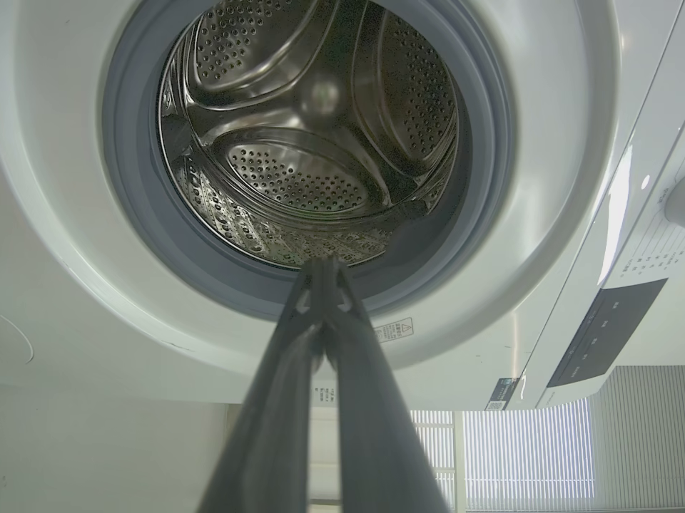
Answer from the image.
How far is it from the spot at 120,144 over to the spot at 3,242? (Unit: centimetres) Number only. 16.7
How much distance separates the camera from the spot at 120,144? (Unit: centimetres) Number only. 29.0
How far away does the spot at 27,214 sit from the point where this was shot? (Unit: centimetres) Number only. 30.5
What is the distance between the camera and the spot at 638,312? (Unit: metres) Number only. 0.378
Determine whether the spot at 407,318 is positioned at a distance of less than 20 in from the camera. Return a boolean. true
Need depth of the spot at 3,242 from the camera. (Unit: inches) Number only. 12.7
